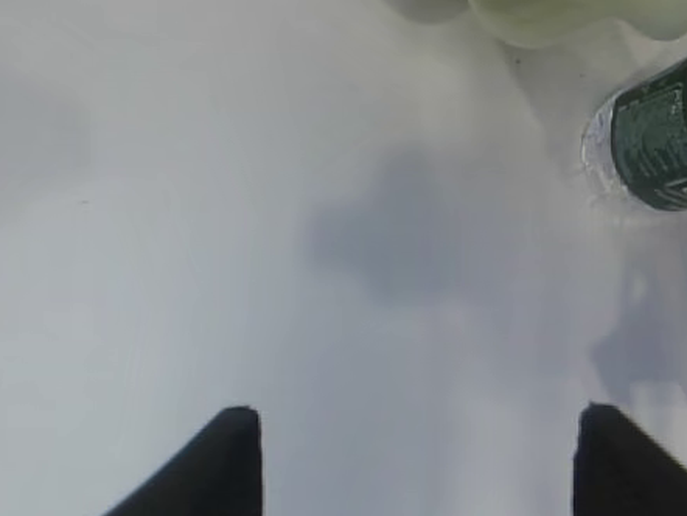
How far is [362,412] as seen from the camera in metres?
0.309

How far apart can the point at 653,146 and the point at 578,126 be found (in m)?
0.059

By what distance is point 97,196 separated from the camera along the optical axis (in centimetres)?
29.4

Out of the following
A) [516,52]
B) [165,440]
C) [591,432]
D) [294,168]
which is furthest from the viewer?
[516,52]

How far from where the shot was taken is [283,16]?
0.320 m

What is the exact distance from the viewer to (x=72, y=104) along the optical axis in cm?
29.6

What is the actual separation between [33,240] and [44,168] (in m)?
0.027

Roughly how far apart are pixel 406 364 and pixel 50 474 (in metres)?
0.137

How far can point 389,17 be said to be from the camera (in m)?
0.332

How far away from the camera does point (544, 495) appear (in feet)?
1.062

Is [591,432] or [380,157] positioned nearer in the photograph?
[591,432]

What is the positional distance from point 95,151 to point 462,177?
0.148m

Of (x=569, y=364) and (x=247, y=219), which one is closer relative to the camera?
(x=247, y=219)

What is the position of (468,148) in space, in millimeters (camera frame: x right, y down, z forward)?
(55, -48, 333)

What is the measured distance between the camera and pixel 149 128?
30.2 centimetres

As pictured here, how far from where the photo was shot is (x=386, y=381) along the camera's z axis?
1.024 feet

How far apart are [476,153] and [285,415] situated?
0.456ft

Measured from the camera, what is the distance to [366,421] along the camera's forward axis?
30.8cm

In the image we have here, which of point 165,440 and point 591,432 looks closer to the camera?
point 591,432

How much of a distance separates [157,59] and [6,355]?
12.3 cm

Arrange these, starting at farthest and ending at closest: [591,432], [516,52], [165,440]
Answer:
[516,52], [165,440], [591,432]

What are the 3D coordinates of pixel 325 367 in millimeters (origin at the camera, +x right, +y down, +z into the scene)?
(-7, 44, 307)

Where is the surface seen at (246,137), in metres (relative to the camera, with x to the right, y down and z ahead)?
(-0.039, -0.048, 0.310)
